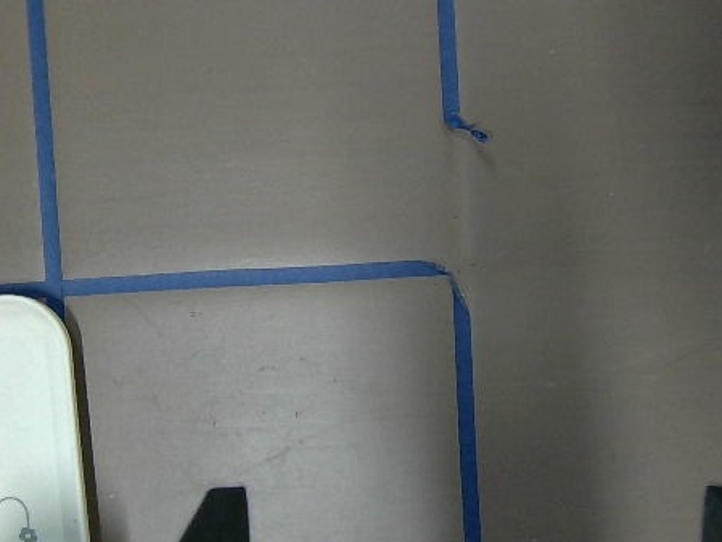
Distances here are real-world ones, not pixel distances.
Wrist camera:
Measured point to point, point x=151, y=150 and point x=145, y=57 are 55 millimeters apart.
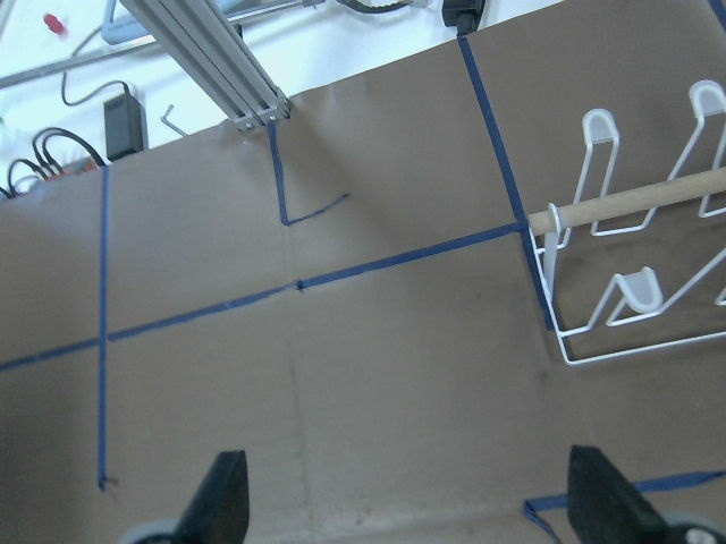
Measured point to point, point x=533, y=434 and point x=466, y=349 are 91 millimeters apart.
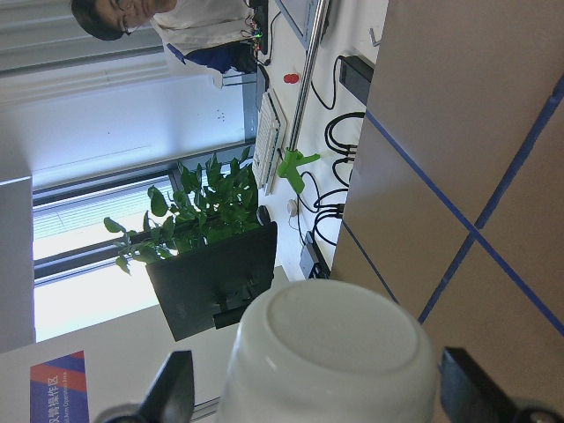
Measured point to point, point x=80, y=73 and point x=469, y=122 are 3427 millimeters apart.
